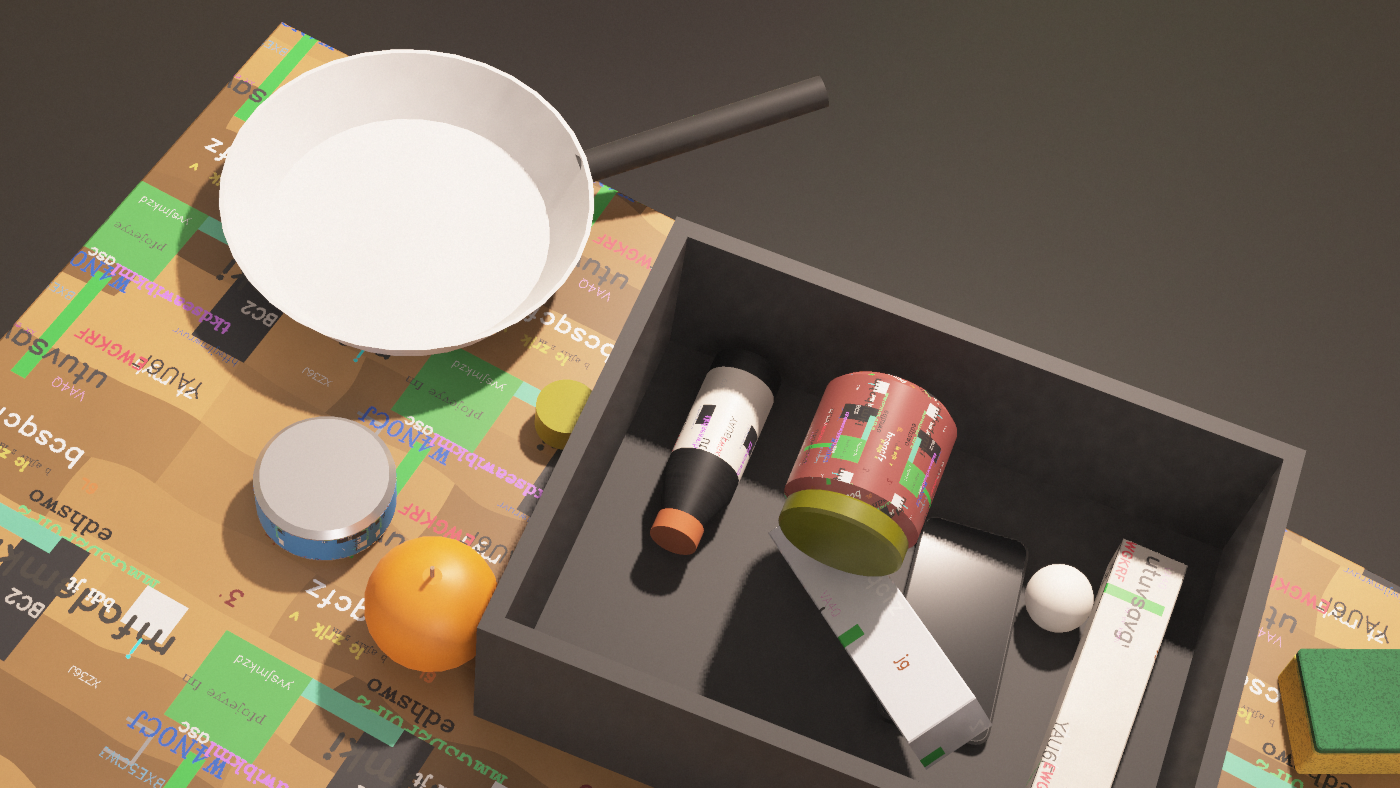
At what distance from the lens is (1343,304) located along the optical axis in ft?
8.017

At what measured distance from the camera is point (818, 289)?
1.321 metres

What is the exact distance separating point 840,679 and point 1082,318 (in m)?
1.162

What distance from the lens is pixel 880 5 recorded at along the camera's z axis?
8.536 ft

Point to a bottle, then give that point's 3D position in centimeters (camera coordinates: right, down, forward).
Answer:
[714, 447], at (0.9, 3.3, 133.4)

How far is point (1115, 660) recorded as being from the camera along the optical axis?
129.6cm

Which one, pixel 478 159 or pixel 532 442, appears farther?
pixel 478 159

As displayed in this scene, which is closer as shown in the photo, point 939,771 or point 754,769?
point 754,769

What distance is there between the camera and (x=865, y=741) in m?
1.294

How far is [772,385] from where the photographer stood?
1374mm

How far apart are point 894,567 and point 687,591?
0.147 meters

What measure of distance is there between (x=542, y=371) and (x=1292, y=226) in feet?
4.418

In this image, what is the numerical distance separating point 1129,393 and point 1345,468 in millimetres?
1120

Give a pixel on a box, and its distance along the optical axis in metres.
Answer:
[893,655], 1.241 metres

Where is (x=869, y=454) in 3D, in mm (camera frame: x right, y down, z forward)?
(95, 34, 1231)

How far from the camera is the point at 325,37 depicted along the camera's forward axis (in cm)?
248.9

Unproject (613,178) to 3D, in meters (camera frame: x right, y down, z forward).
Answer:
(-0.096, -0.239, 2.428)

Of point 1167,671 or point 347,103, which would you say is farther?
point 347,103

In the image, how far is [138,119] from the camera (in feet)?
7.881
